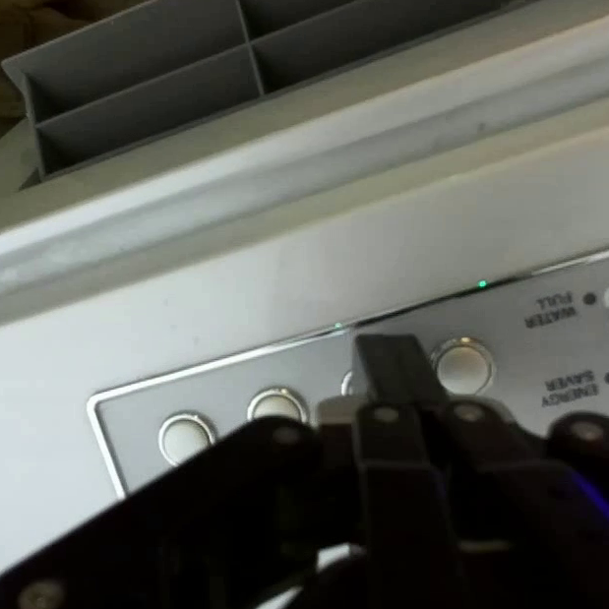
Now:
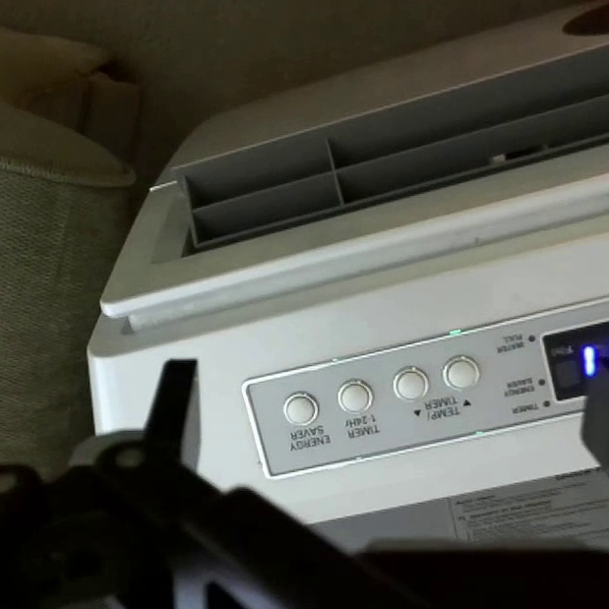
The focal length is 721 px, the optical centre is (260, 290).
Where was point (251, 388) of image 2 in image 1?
[103, 407]
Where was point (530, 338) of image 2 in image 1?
[588, 299]
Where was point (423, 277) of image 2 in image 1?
[385, 199]
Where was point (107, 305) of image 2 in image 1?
out of view
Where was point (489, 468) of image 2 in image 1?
hidden
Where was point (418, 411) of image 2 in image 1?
hidden
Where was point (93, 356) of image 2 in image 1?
out of view
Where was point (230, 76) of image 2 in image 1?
hidden
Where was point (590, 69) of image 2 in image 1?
out of view
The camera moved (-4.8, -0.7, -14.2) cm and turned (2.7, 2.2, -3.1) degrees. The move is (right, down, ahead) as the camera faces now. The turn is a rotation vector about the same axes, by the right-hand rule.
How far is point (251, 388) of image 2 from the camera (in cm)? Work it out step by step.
Match in image 1: (103, 407)
Lens distortion: small
With the camera's turn undone = (103, 407) rotated by (-2.7, -2.2, 3.1) degrees = (65, 434)
Disparity in x = 65 - 251 = -186 px
Pixels from centre = 65 - 260 = -195 px
Depth = (focal length * move right - pixels from centre * move ahead) / disparity = (721 * (-4.8) - (-195) * (-14.2)) / (-186) = (-3460.8 - 2769) / (-186) = -6229.8 / (-186) = 33.5 cm
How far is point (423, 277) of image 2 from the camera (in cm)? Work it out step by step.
Match in image 1: (385, 199)
Lens distortion: small
With the camera's turn undone = (385, 199) rotated by (-2.7, -2.2, 3.1) degrees = (360, 240)
Disparity in x = 360 - 423 = -63 px
Pixels from centre = 360 - 260 = 100 px
Depth = (focal length * move right - pixels from centre * move ahead) / disparity = (721 * (-4.8) - 100 * (-14.2)) / (-63) = (-3460.8 - (-1420)) / (-63) = -2040.8 / (-63) = 32.4 cm
